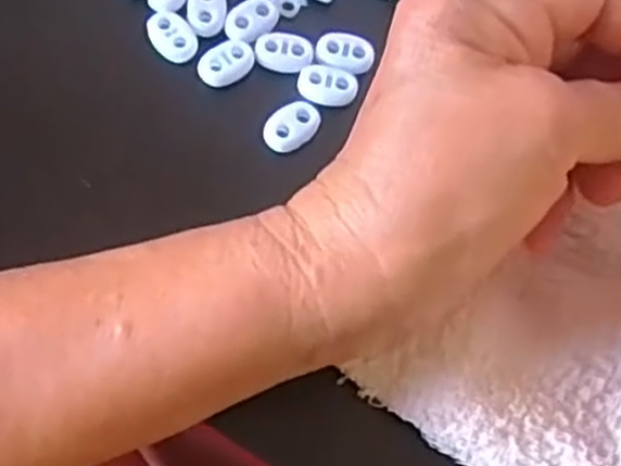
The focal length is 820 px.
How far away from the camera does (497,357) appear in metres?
0.276

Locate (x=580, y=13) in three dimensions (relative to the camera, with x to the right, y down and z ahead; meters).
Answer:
(0.073, -0.060, 0.243)

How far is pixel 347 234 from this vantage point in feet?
0.720

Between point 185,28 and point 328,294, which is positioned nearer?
point 328,294

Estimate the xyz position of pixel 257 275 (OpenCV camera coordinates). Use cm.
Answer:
(-1.5, 1.2, 21.9)

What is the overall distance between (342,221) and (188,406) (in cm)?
7.1

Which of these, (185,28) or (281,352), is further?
(185,28)

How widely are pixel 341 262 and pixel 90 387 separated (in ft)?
0.250

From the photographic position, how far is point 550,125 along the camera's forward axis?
0.701ft

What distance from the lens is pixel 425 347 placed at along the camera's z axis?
272mm

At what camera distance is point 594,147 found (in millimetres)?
235

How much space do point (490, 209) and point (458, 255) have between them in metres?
0.015

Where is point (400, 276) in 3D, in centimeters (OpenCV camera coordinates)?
(2.3, 1.2, 21.9)

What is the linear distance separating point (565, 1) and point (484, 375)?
0.375ft

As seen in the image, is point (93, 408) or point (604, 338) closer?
point (93, 408)

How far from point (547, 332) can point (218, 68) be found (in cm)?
15.1

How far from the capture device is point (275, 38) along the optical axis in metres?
0.322

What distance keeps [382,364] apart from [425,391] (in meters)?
0.016

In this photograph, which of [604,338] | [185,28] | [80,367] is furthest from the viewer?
[185,28]

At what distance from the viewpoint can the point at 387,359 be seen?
272 mm

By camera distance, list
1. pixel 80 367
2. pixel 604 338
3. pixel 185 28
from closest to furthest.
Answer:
1. pixel 80 367
2. pixel 604 338
3. pixel 185 28

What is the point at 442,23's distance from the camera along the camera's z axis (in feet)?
0.735

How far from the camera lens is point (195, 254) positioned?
224 millimetres
